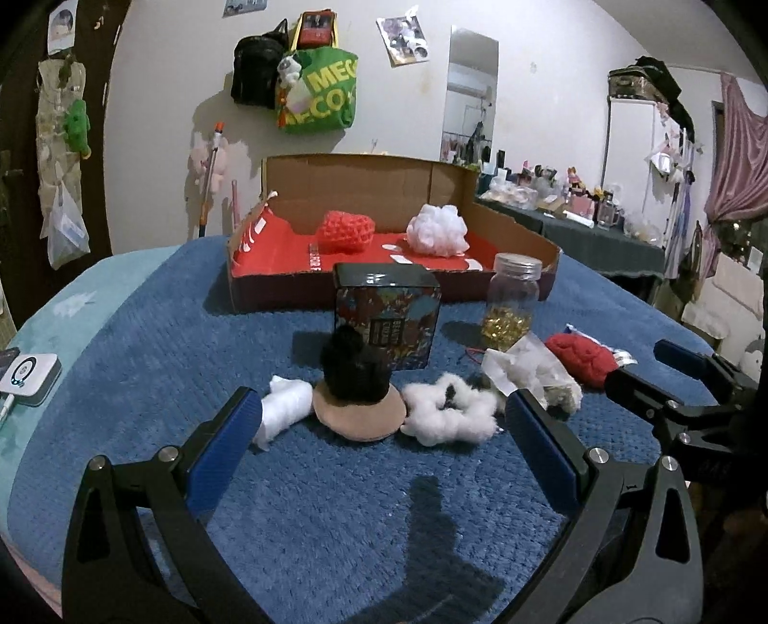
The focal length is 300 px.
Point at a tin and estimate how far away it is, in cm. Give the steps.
Pixel: (388, 319)
Endpoints: (335, 316), (438, 316)
Size in the image = 438 − 335 = 103 px
Real size ≈ 6.7 cm
Depth = focal length × real size ÷ size in the image = 300 × 6.7 ÷ 103 = 19.5 cm
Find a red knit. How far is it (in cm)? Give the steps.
Pixel: (346, 232)
Endpoints: (316, 232), (374, 232)
Size in the image = 374 − 316 = 58 px
Real size ≈ 8.0 cm
Depth = focal length × real size ÷ size in the image = 300 × 8.0 ÷ 58 = 41.4 cm
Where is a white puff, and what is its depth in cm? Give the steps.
Pixel: (438, 229)
Endpoints: (406, 230), (467, 231)
Size in the image = √((467 − 406)² + (231 − 230)²) = 61 px
Real size ≈ 9.1 cm
Depth = focal length × real size ÷ size in the image = 300 × 9.1 ÷ 61 = 44.8 cm
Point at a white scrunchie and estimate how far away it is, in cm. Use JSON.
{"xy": [451, 415], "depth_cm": 14.9}
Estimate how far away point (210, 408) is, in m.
0.152
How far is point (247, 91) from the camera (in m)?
0.852
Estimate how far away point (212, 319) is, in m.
0.238
